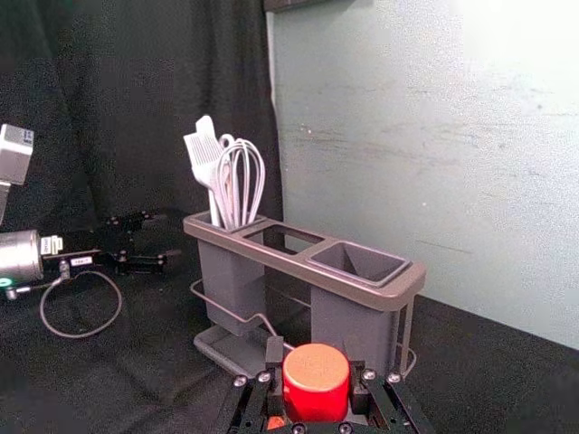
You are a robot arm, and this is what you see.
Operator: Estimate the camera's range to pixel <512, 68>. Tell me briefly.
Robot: 0.608 meters or so.
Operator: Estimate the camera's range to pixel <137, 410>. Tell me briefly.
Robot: 0.337 meters or so.
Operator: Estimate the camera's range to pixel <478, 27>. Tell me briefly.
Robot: 0.624 meters or so.
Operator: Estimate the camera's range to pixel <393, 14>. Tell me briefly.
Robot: 0.710 meters or so.
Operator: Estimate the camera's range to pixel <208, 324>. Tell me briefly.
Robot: 0.454 meters or so.
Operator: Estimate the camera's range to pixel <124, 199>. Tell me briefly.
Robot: 0.861 meters or so.
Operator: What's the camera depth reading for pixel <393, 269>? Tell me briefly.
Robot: Maybe 0.272 meters.
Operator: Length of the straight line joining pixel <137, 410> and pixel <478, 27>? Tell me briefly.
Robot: That's roughly 0.764 meters.
